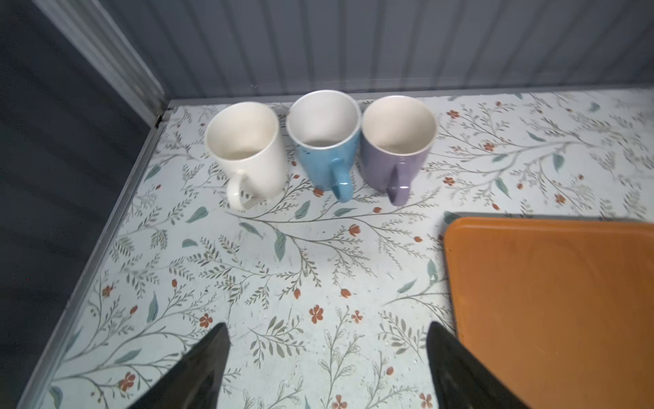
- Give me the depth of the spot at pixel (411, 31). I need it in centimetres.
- ~35.6 centimetres.
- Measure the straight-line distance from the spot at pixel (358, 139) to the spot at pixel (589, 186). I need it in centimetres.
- ~32.3 centimetres.
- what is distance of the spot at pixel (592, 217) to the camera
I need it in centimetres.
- ~28.8 centimetres.
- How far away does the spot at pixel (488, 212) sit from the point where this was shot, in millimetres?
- ~299 millimetres.
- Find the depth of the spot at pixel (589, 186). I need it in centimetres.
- ~30.6 centimetres.
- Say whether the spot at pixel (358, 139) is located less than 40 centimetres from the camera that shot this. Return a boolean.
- True
